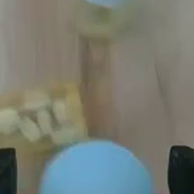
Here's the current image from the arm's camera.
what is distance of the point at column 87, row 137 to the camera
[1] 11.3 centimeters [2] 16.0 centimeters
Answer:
[2]
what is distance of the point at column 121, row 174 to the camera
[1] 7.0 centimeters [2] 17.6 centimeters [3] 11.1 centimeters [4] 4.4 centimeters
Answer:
[3]
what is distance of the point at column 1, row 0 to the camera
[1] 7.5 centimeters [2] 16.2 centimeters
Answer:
[2]
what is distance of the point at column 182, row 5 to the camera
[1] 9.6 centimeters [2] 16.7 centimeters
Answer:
[2]
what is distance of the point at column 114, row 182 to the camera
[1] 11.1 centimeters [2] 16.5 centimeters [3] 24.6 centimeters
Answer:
[1]
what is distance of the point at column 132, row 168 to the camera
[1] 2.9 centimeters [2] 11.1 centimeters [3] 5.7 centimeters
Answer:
[2]
